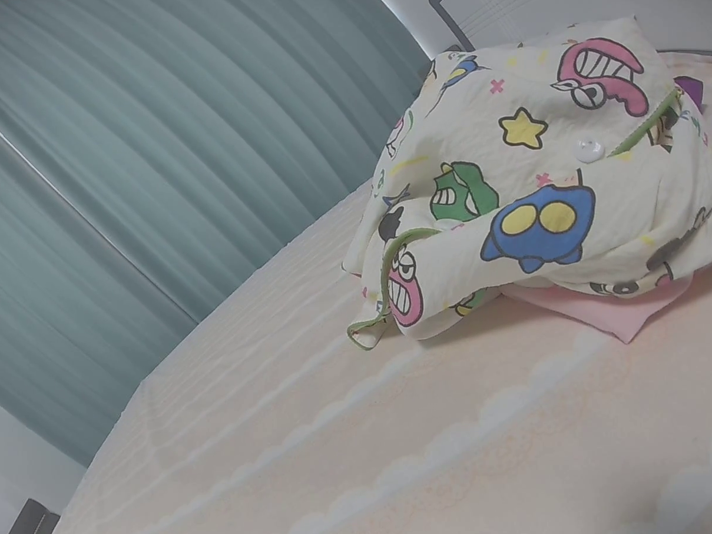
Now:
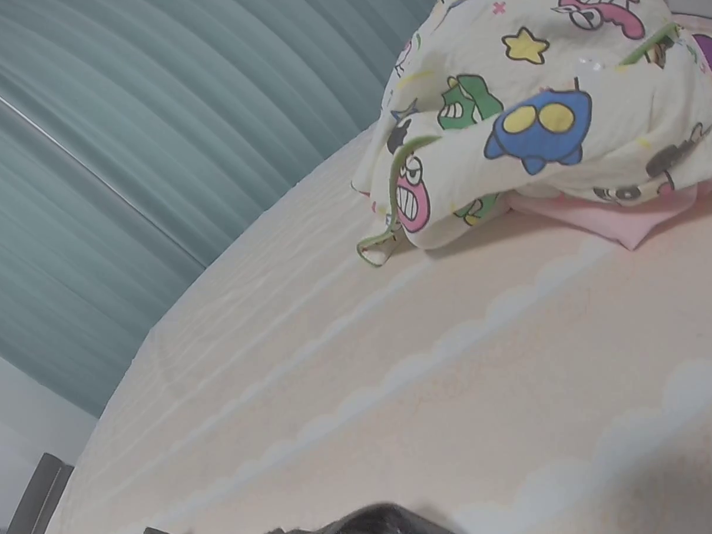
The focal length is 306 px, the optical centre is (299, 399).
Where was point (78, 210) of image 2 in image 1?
[74, 258]
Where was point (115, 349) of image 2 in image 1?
[104, 398]
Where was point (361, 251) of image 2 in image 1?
[351, 334]
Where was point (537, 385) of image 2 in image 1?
[529, 499]
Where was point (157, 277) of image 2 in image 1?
[149, 329]
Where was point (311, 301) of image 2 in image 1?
[302, 381]
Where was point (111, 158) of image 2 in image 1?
[110, 209]
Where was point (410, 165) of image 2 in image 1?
[403, 259]
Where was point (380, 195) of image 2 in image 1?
[371, 281]
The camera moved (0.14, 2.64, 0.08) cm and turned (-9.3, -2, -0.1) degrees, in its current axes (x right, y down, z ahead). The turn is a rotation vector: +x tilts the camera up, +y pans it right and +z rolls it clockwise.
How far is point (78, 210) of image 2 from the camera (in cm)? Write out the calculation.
In image 1: (74, 258)
Lens distortion: too large to triangulate
Depth by eye ≈ 118.2 cm
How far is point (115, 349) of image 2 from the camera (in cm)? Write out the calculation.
In image 1: (104, 398)
Lens distortion: too large to triangulate
Depth by eye ≈ 182.2 cm
